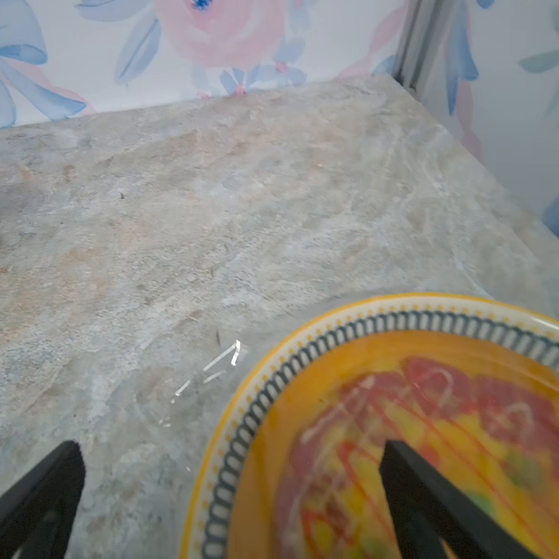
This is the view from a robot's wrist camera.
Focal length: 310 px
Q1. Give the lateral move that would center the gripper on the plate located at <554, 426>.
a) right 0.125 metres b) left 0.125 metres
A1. a

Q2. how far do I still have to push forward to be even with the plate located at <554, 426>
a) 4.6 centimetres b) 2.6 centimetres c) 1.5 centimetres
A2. b

